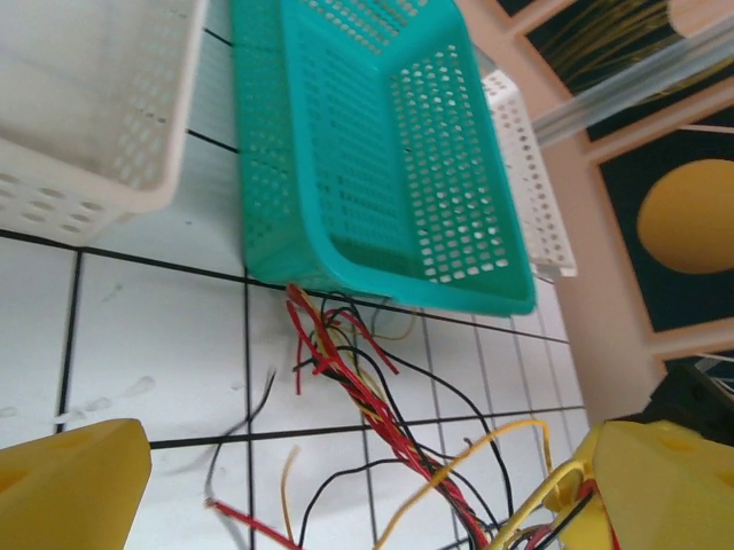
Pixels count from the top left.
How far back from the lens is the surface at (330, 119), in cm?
42.6 cm
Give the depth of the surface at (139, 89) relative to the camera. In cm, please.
25.6 cm
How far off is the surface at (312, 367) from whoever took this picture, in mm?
323 mm
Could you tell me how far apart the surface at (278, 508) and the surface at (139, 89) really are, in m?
0.257 m
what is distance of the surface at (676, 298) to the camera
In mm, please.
691 mm
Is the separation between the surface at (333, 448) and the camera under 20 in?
Yes
